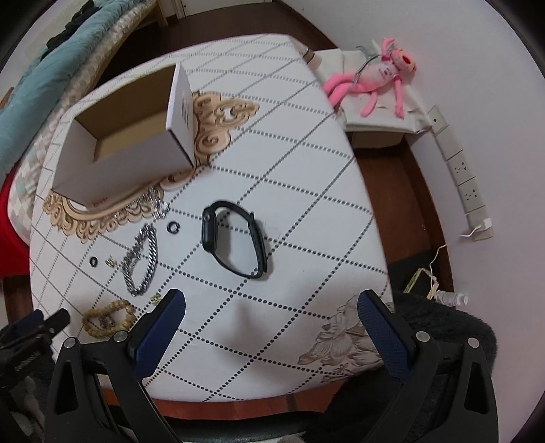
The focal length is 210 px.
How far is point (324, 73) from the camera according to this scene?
566mm

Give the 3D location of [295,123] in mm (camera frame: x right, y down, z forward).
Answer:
(30, -130, 228)

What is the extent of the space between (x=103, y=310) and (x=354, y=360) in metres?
0.289

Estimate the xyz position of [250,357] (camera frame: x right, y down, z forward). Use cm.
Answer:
(-2.0, 12.2, 17.7)

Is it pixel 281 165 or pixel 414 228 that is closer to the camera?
pixel 281 165

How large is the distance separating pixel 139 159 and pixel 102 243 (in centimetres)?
11.9

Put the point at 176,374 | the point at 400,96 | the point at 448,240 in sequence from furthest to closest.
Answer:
the point at 448,240
the point at 400,96
the point at 176,374

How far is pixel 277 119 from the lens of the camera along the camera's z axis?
0.753ft

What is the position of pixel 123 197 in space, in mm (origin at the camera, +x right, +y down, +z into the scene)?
(-181, -43, 209)

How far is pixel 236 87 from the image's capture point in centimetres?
24.3

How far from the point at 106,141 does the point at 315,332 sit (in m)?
0.376

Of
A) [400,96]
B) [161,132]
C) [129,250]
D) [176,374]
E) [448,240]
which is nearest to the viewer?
[161,132]

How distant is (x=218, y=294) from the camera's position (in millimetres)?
189

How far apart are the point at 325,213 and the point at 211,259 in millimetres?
122

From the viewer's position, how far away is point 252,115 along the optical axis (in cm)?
23.1

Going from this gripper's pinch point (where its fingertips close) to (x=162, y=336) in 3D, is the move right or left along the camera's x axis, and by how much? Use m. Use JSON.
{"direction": "left", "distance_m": 0.051}

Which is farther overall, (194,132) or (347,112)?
(347,112)

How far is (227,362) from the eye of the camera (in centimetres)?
17.5

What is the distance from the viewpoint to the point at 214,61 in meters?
0.260

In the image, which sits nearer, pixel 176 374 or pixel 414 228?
pixel 176 374

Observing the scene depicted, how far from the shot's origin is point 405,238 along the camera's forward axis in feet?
2.148

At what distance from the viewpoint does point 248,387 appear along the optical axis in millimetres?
170

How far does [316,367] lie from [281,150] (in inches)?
9.13

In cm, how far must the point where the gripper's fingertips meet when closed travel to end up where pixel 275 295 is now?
6.5

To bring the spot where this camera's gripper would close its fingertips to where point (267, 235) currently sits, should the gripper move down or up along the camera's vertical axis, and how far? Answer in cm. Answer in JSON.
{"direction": "up", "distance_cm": 3.3}

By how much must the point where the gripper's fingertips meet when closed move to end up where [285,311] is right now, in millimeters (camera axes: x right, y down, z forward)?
(13, 38, 57)

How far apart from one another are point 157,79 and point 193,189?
0.520 ft
